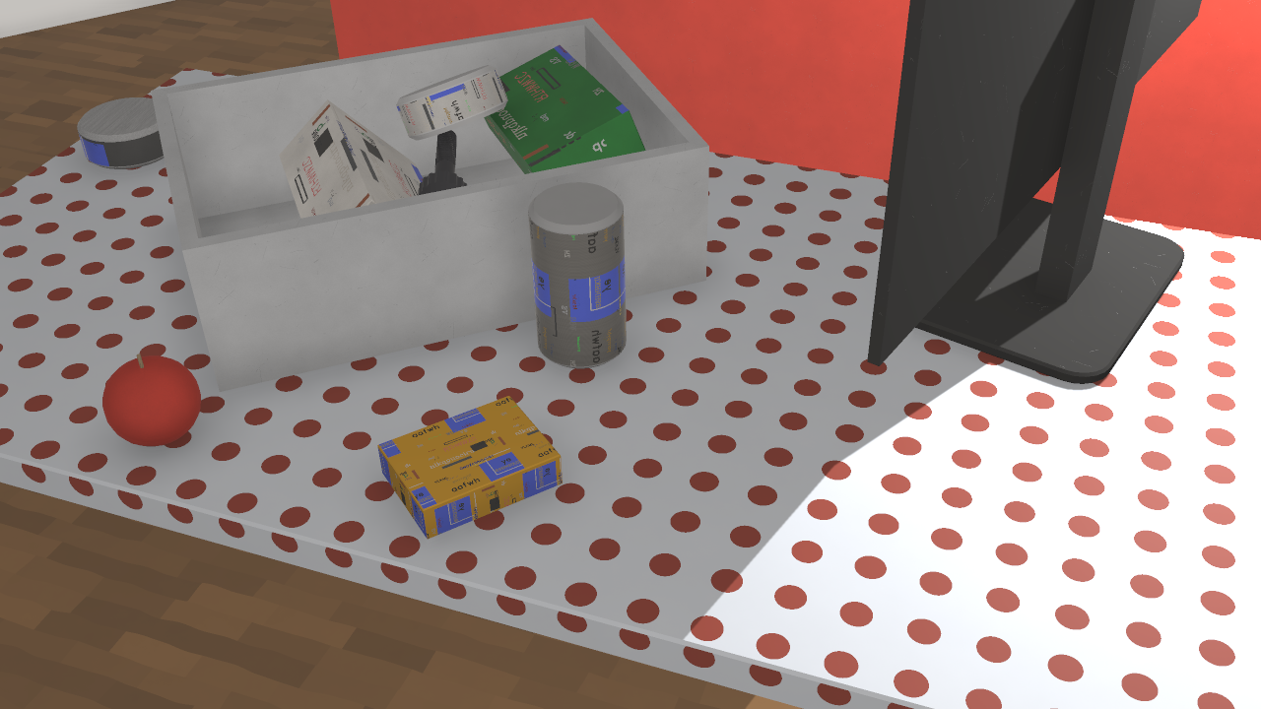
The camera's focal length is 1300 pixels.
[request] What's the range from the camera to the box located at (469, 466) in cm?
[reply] 82.7
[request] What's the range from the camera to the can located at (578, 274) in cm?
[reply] 89.4
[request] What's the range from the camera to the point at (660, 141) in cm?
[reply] 103.0
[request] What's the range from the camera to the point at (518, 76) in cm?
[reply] 111.8
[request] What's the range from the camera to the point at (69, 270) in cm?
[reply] 106.4
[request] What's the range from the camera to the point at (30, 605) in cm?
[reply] 172.4
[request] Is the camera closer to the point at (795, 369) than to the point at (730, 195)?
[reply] yes
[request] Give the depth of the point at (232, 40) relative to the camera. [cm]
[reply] 318.0
